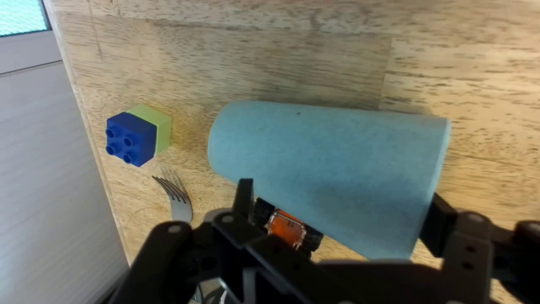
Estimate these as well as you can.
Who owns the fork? Can't tell from the photo.
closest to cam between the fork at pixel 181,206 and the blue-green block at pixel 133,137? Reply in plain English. For the fork at pixel 181,206 versus the blue-green block at pixel 133,137, closer to the camera is the blue-green block.
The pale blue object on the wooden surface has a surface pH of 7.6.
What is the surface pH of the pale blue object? Its surface pH is 7.6.
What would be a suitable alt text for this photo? A robot gripper reaches over a wooden surface with a pale blue curved object, toy blocks and a fork.
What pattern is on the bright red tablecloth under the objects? There is no red tablecloth; the objects are on a bare wood-grain surface.
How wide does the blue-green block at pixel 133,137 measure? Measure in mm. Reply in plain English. The blue-green block at pixel 133,137 measures 53 mm across.
